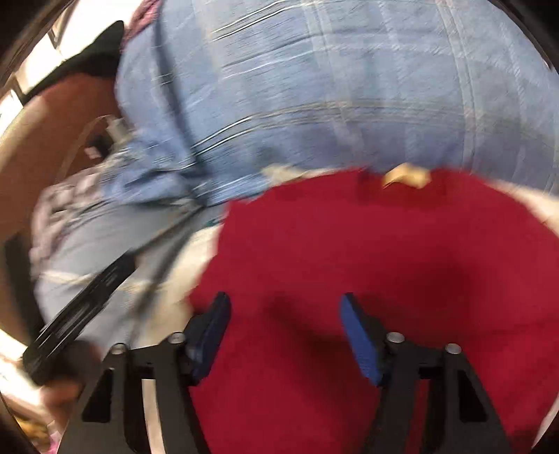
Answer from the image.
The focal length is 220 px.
the red garment at pixel 367,266 to the tan label at pixel 406,179 dist: 11 cm
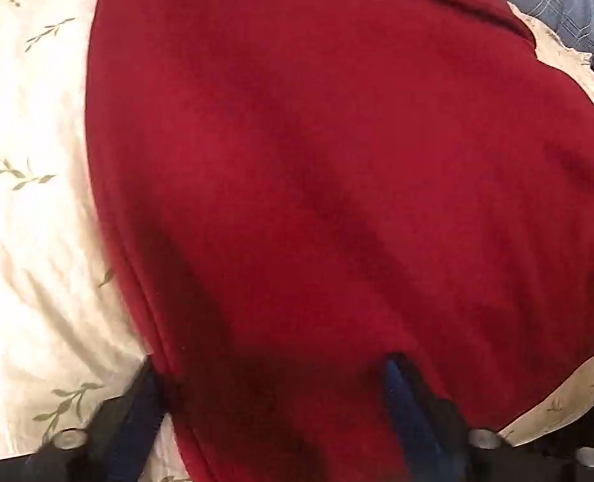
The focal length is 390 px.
the red garment at pixel 347,150 to the spot at pixel 471,436 dist: 11 cm
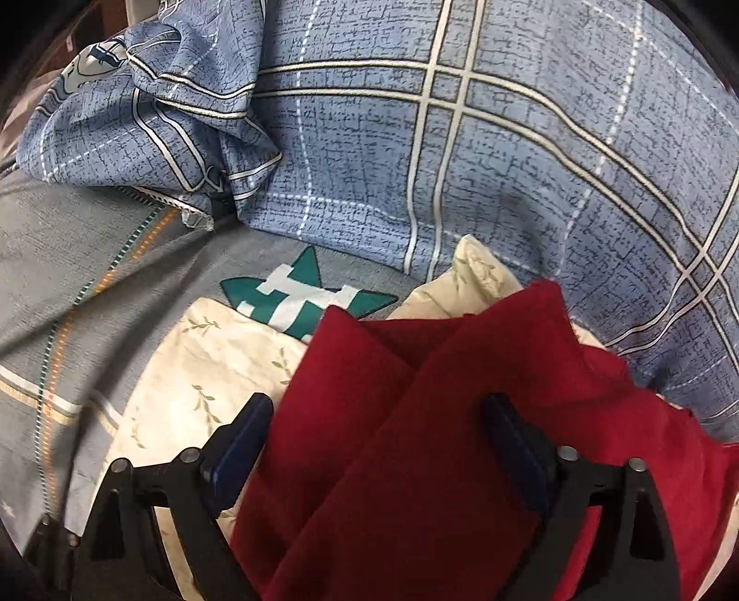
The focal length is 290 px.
the crumpled blue plaid quilt at pixel 462,153 to the spot at pixel 557,375 dist: 10 cm
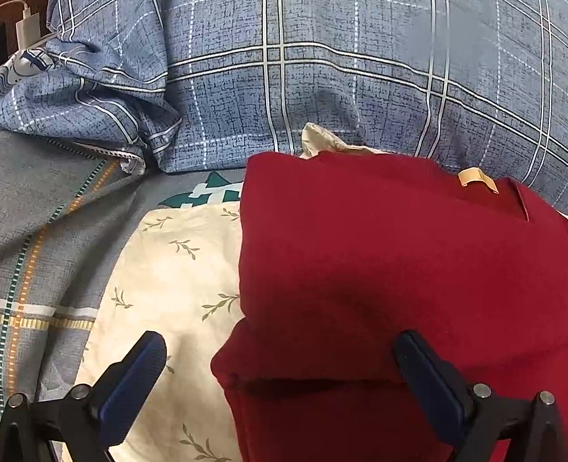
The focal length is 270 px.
the spot at pixel 170,457 to the cream pillow at pixel 171,283 dist: 10 cm
